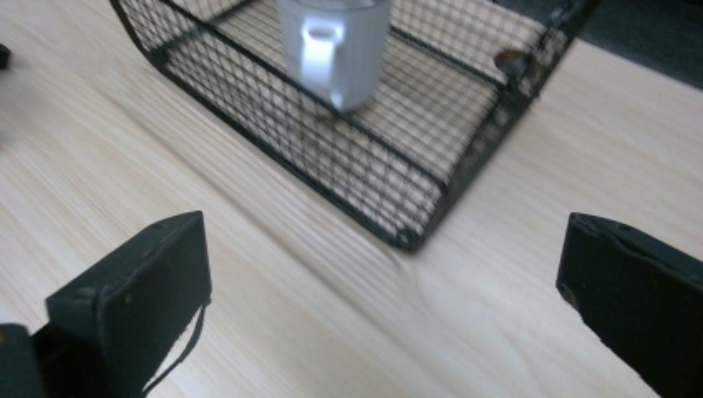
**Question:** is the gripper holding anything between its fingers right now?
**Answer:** no, it's empty

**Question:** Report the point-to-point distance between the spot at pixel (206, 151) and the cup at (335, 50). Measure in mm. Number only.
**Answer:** 141

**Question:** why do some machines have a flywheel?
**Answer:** a flywheel stores spinning energy so the machine keeps running smoothly.

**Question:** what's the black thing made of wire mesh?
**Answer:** a wire basket

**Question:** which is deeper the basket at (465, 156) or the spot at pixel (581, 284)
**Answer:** basket at (465, 156)

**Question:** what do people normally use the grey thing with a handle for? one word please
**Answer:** drinking

